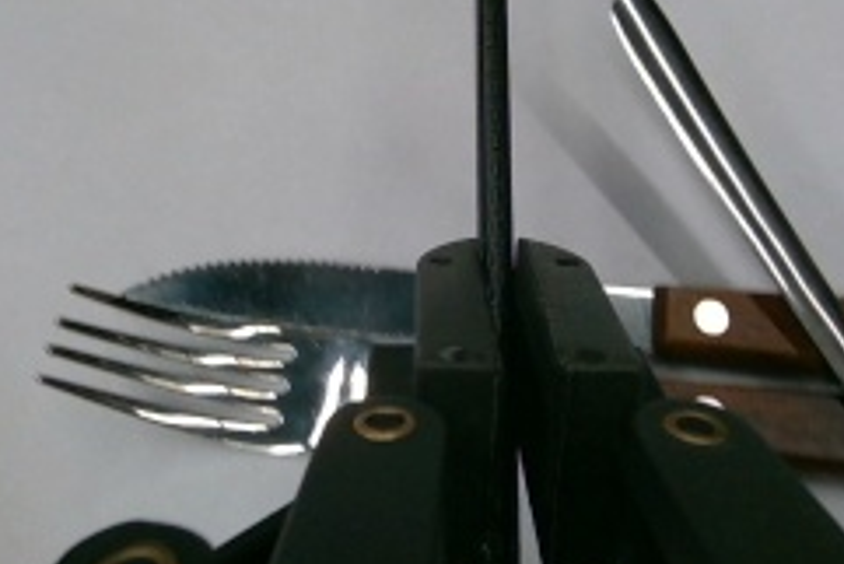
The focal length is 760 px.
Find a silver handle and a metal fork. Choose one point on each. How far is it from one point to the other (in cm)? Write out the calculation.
Silver handle: pixel (653, 47), depth ≈ 17.3 cm
Metal fork: pixel (253, 380), depth ≈ 14.5 cm
Difference across the image ≈ 11.0 cm
Depth difference = 17.3 − 14.5 = 2.8 cm
Straight-line distance = √(difference across the image² + depth difference²) = √(11.0² + 2.8²) = 11.4 cm
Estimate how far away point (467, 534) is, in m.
0.08
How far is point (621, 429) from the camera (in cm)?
7.3
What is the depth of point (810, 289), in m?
0.14
